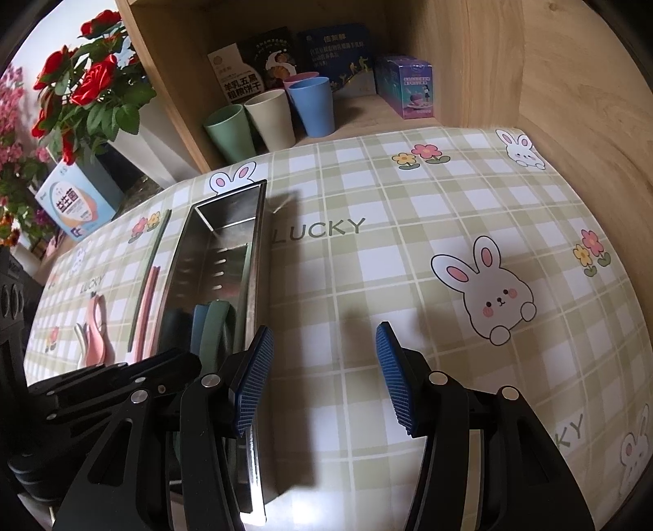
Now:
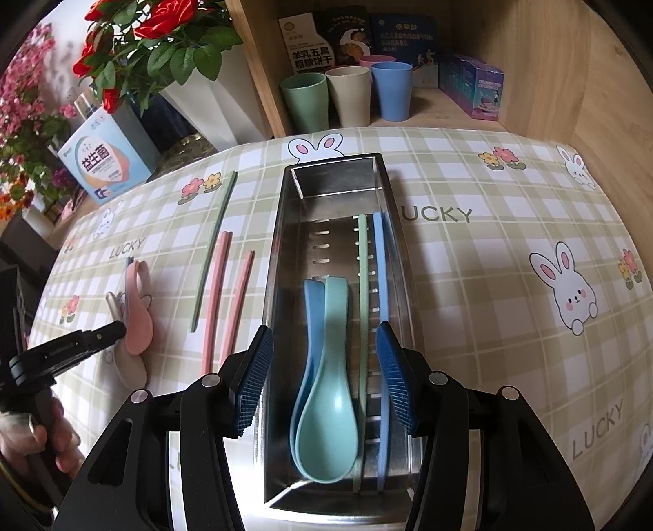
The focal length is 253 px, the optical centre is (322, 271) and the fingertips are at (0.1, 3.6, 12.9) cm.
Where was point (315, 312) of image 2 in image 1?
[197, 333]
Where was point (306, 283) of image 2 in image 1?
[196, 308]
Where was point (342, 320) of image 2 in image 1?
[214, 340]
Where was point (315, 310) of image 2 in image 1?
[197, 331]
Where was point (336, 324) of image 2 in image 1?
[209, 343]
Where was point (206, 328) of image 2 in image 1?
[136, 349]
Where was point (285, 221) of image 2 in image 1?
[183, 256]
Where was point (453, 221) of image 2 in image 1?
[339, 235]
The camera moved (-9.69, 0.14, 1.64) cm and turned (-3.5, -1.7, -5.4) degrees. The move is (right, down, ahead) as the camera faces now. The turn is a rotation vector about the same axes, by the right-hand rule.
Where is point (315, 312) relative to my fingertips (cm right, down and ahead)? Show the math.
Same point in image 1: (197, 333)
Lens distortion: too large to triangulate
Estimated depth ≈ 17.3 cm
Right of the camera = (x - centre x) * depth / focal length = (315 - 322) * 17.3 / 253 = -0.5 cm
Down from the camera = (y - centre y) * depth / focal length = (312 - 271) * 17.3 / 253 = 2.8 cm
Offset = (right, down, depth) - fingertips = (-0.5, 2.8, 17.3) - (0.1, 3.6, 12.9) = (-0.6, -0.8, 4.4) cm
Between the fingers? no
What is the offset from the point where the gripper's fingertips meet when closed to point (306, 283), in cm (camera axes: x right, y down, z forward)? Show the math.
Same point in image 1: (196, 308)
Lens distortion: too large to triangulate
Estimated depth ≈ 19.0 cm
Right of the camera = (x - centre x) * depth / focal length = (306 - 322) * 19.0 / 253 = -1.2 cm
Down from the camera = (y - centre y) * depth / focal length = (283 - 271) * 19.0 / 253 = 0.9 cm
Offset = (right, down, depth) - fingertips = (-1.2, 0.9, 19.0) - (0.1, 3.6, 12.9) = (-1.3, -2.7, 6.1) cm
Between the fingers? no
